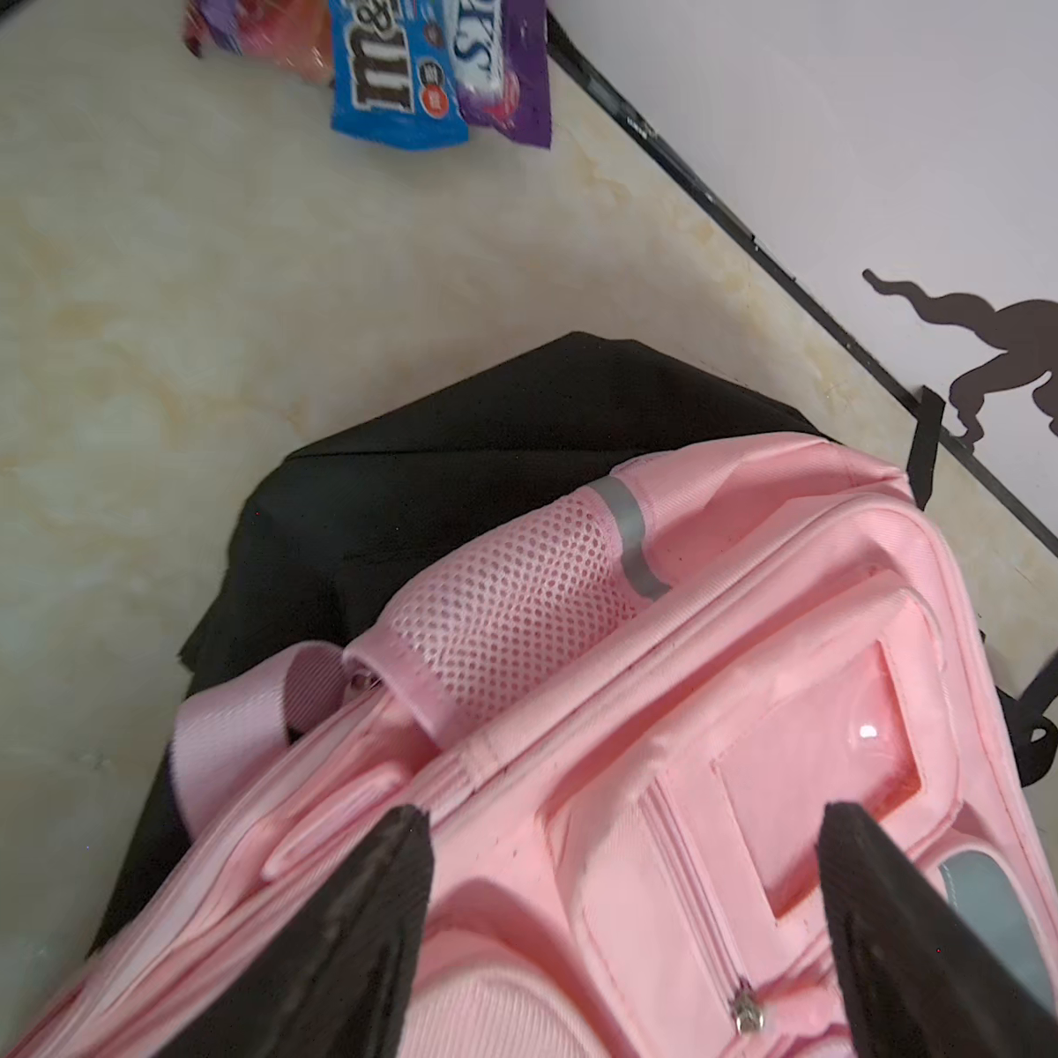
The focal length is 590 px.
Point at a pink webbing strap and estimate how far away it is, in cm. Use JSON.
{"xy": [237, 718], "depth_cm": 15.5}
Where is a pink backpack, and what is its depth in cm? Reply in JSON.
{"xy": [696, 655], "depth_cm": 17.6}
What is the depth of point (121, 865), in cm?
21.2
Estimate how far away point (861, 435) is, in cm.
42.1
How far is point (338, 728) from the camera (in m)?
0.155
